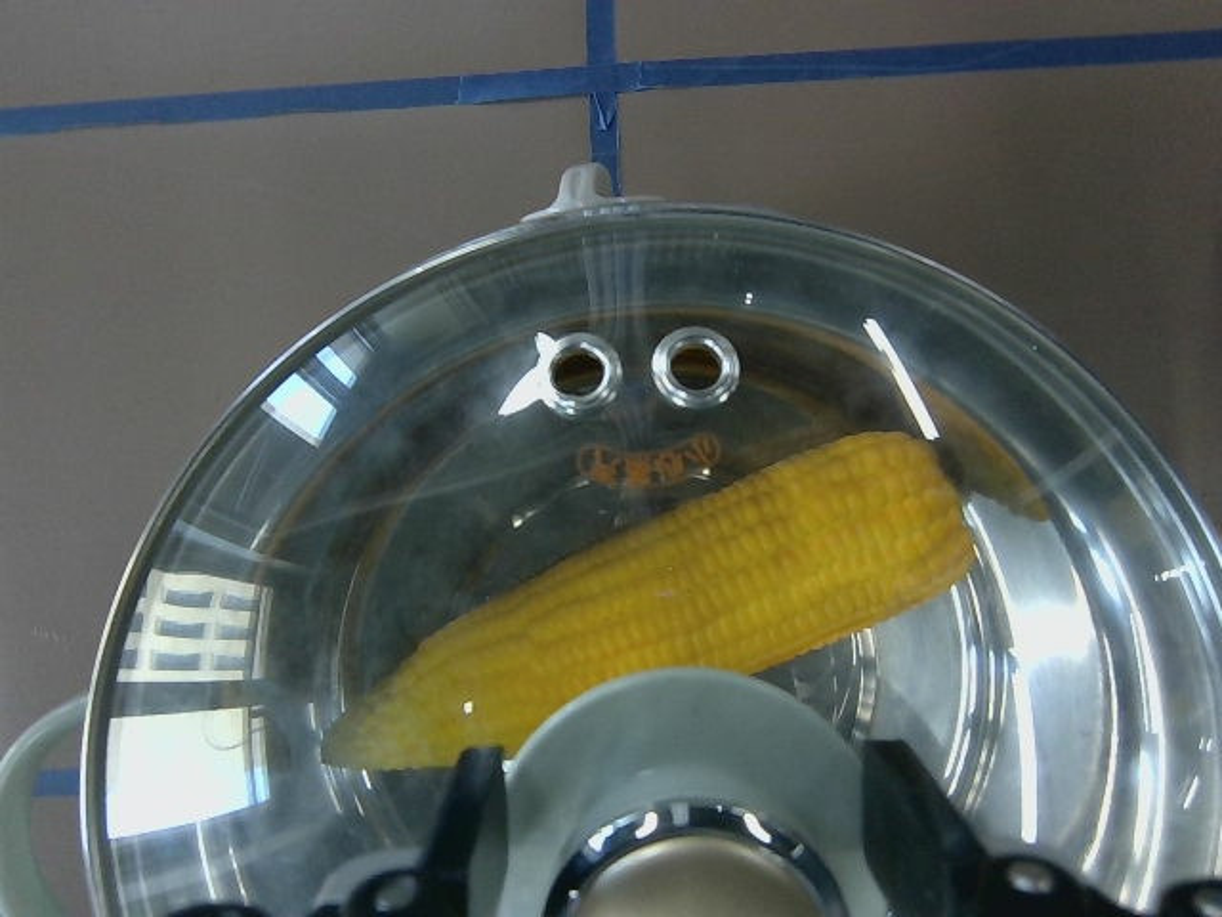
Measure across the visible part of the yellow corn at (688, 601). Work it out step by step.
Actual span ~ 17.3 cm
Endpoints: (323, 756), (954, 489)
Span in pixels = sqrt((954 - 323)**2 + (756 - 489)**2) = 685 px
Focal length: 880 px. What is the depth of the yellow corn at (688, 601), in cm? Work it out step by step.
Depth = focal length * actual span / span in pixels = 880 * 17.3 / 685 = 22.2 cm
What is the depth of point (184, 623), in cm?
18.9
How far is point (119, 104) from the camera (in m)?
0.309
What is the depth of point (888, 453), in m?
0.223
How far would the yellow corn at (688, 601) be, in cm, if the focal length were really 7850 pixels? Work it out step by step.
Depth = focal length * actual span / span in pixels = 7850 * 17.3 / 685 = 198.3 cm
